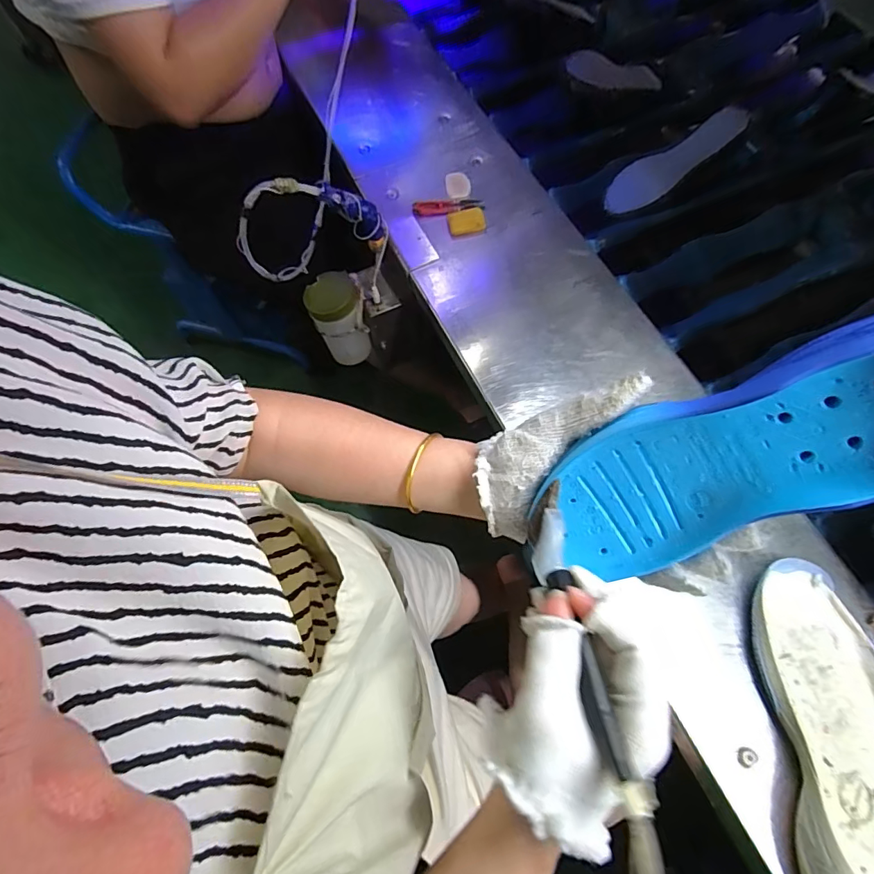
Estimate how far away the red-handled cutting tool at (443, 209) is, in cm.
69.6
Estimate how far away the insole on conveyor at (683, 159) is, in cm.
72.5
